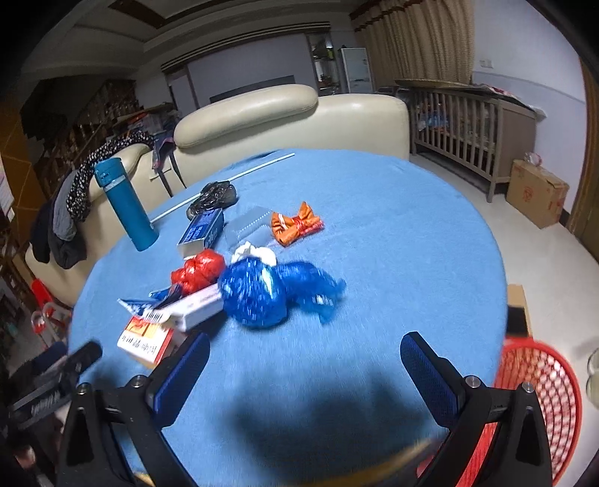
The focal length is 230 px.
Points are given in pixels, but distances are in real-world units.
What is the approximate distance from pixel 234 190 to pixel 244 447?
1.530 ft

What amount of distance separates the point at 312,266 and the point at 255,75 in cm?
451.5

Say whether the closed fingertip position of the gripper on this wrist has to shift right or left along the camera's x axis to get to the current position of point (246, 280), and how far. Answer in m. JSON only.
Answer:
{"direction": "left", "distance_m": 0.054}

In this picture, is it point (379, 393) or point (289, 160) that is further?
point (289, 160)

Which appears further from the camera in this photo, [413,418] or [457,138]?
[457,138]

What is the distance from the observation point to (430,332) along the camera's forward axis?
0.188 meters

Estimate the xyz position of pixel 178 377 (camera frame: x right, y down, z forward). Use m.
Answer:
(-0.048, 0.044, 0.072)

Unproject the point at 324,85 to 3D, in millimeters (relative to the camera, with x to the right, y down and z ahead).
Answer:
(440, -3434, 3481)

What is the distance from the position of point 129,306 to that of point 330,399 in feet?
0.792

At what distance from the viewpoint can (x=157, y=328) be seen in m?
0.197

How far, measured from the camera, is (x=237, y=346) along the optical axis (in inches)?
8.73

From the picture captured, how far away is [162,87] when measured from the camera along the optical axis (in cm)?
266.7

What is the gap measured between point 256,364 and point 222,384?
4.1 centimetres

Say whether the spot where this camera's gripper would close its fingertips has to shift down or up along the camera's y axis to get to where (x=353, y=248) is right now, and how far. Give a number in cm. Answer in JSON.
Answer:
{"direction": "up", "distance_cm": 5.6}

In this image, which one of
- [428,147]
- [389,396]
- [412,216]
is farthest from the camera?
[428,147]

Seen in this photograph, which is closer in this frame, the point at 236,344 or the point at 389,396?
the point at 389,396

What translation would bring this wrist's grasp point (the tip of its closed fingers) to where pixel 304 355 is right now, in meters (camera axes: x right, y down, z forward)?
(0.002, 0.049, 0.073)

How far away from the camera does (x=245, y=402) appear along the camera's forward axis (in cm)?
17.5

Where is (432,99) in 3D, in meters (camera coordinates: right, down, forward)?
(1.229, -1.545, 1.493)

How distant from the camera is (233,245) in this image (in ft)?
1.157

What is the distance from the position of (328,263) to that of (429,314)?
136mm

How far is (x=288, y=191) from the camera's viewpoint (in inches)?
18.66

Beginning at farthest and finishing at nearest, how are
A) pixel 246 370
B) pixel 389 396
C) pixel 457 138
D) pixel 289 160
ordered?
pixel 457 138 → pixel 289 160 → pixel 246 370 → pixel 389 396

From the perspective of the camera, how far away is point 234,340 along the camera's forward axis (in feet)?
0.748

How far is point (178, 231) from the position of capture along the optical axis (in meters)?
0.461

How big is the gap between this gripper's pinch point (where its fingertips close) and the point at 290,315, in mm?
114

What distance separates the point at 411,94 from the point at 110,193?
265.3 centimetres
